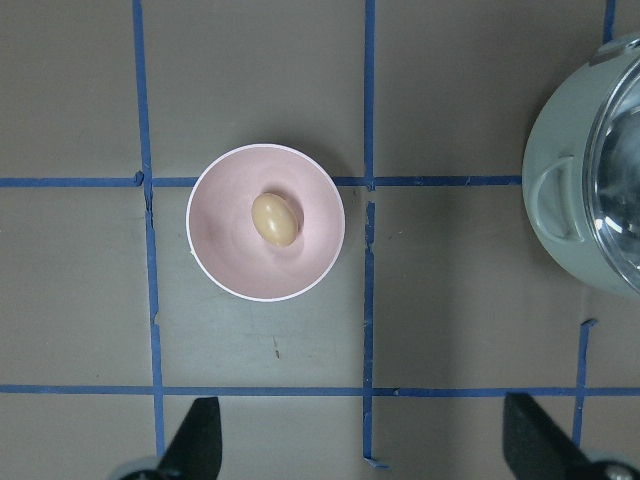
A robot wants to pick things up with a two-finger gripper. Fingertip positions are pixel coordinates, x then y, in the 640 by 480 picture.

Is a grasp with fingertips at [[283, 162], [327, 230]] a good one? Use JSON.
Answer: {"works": false, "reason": "misses"}

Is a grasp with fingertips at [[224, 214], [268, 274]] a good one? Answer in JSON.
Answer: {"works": false, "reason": "misses"}

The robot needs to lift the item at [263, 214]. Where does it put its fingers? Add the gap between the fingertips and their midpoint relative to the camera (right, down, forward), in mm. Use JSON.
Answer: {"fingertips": [[249, 228], [304, 207]], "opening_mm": 63, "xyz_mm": [-50, -22, 489]}

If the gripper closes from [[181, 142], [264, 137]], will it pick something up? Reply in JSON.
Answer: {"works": false, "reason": "finger_hits_object"}

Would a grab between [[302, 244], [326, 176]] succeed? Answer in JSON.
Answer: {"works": false, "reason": "too_narrow"}

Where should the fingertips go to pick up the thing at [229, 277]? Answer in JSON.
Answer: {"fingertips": [[216, 152], [260, 209]]}

